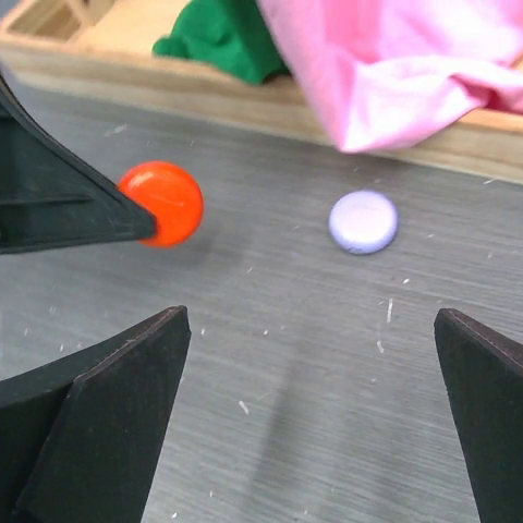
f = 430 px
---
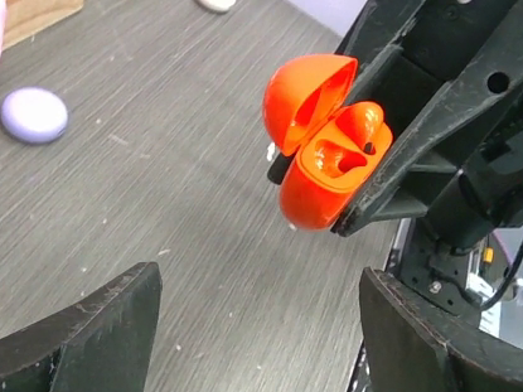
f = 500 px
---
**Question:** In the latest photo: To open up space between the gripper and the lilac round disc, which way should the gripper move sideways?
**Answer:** Right

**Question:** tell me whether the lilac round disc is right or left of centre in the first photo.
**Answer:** Right

